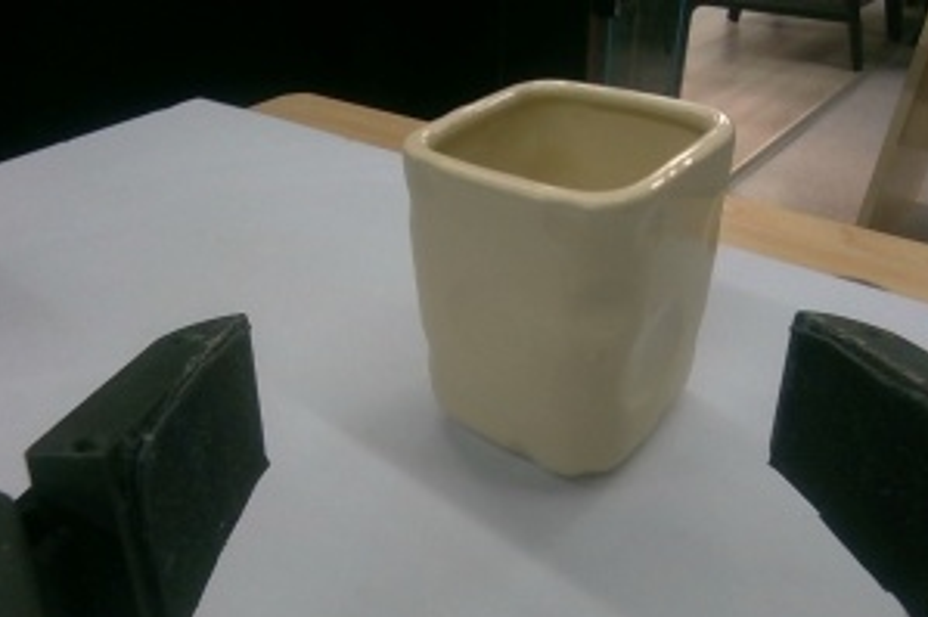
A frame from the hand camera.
the cup grasp width (cm):
9.7
the cup z distance from camera (cm):
17.6
